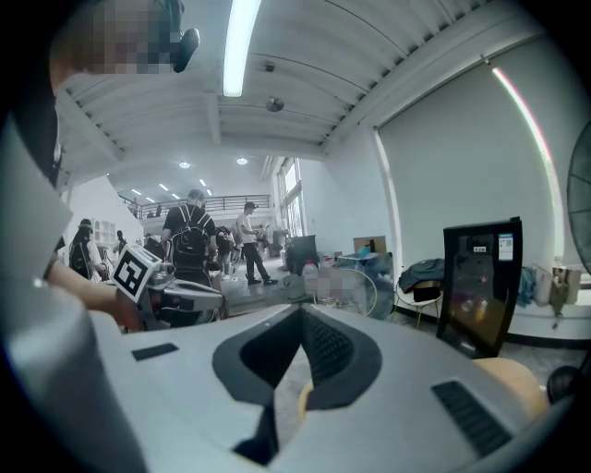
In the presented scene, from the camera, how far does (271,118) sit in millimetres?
1726

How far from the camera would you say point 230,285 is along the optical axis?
265.4 centimetres

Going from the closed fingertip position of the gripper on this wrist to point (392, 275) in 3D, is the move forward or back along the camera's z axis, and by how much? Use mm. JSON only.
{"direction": "forward", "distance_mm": 1400}

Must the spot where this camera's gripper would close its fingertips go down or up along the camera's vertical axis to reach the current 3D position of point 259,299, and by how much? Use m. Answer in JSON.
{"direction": "down", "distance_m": 0.974}

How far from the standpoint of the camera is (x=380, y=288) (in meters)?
1.40

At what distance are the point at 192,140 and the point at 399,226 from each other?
131.49 inches

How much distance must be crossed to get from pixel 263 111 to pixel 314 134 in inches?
40.97

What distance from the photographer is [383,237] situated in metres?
1.63

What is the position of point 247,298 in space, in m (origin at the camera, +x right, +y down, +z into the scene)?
(-0.875, 1.044, 2.035)

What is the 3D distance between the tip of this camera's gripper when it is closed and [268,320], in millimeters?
29

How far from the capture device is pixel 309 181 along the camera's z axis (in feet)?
11.12

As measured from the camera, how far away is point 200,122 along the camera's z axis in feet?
4.69

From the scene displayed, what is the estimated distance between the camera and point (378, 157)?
159.3cm

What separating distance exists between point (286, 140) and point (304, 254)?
218.6cm

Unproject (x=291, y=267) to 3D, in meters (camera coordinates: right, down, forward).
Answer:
(-0.189, 0.638, 2.608)

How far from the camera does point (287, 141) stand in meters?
2.30

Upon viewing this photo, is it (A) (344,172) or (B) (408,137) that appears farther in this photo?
(A) (344,172)

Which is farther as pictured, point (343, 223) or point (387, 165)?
point (343, 223)

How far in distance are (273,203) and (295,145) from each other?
275.9 centimetres

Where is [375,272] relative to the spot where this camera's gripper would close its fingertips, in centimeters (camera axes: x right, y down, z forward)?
(81.1, 35.8, 126.8)

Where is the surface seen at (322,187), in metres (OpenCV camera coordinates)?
(0.465, -1.022, 2.895)

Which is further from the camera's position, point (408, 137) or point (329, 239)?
point (329, 239)

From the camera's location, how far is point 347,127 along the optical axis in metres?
1.88

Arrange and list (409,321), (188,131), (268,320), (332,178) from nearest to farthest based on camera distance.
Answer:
(268,320) < (409,321) < (188,131) < (332,178)

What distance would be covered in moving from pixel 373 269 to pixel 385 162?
1.46 meters

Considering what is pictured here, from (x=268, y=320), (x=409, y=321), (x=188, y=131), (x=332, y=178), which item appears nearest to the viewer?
(x=268, y=320)

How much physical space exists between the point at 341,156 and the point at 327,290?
221.5 cm
